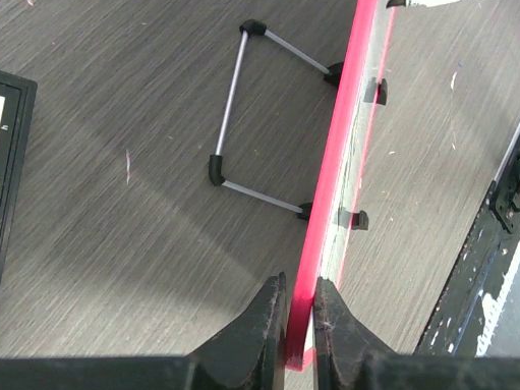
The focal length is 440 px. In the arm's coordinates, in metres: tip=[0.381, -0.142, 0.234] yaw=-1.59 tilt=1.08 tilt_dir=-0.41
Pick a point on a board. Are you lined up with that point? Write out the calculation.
Board: pixel (334, 203)
Spot straight below the gripper: (126, 276)
Error right in the image ~ 0.001 m
Error up in the image ~ 0.026 m
Image right, in the arm's axes = (cos(yaw), sin(yaw)) = (cos(-1.59), sin(-1.59)) = (-0.019, -1.000)
Image up, in the arm's axes = (-sin(yaw), cos(yaw)) = (1.000, -0.019)
Move = error right * image right + error up * image up = 0.001 * (-0.019, -1.000) + 0.026 * (1.000, -0.019) = (0.026, -0.001) m
Goal = tip + move = (0.381, -0.142) + (0.026, -0.001) = (0.407, -0.143) m
Length of the move = sqrt(0.026**2 + (-0.001)**2) = 0.026 m
Lined up (within 0.02 m)? 0.026 >= 0.02, so no
